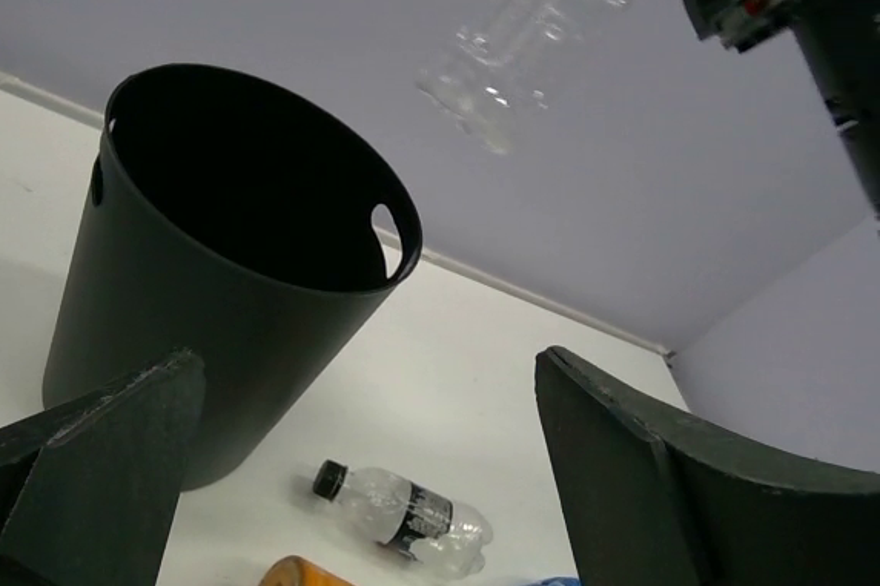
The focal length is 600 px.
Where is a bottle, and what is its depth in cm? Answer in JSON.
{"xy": [438, 531], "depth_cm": 48.1}
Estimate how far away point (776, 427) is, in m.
0.898
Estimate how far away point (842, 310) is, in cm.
87.1
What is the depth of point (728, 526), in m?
0.066
